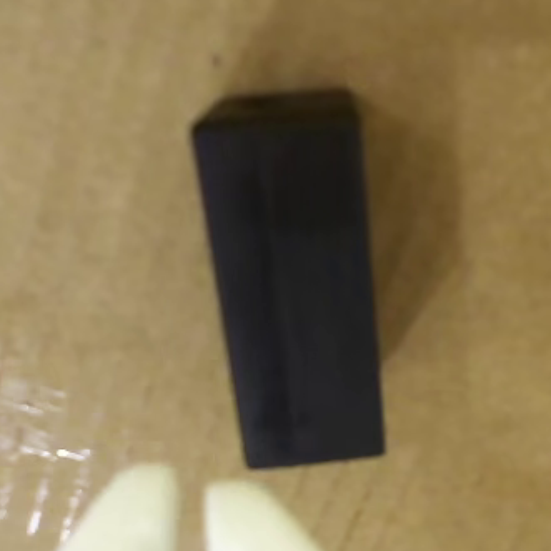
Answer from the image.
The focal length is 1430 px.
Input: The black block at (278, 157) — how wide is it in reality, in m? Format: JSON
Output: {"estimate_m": 0.013}
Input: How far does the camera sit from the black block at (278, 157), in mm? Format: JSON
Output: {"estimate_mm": 119}
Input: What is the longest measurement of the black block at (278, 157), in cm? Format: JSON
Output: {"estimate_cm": 3.3}
